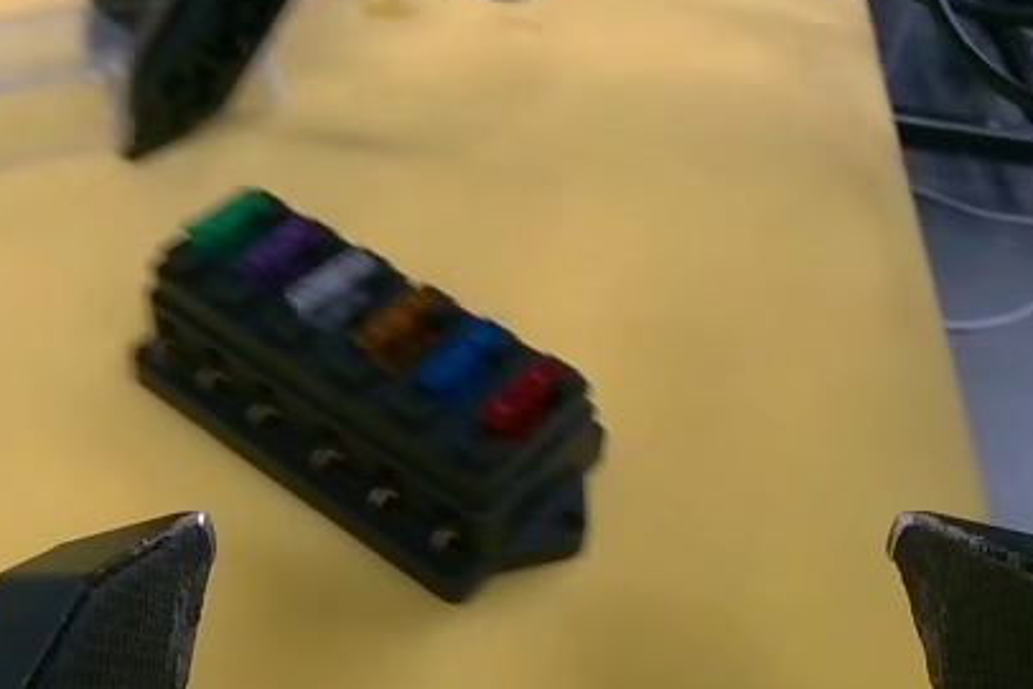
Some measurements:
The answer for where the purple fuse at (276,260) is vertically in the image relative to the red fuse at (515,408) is up.
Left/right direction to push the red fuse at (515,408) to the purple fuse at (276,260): left.
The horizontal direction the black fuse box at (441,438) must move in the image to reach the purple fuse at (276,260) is left.
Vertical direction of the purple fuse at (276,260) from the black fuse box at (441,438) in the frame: up
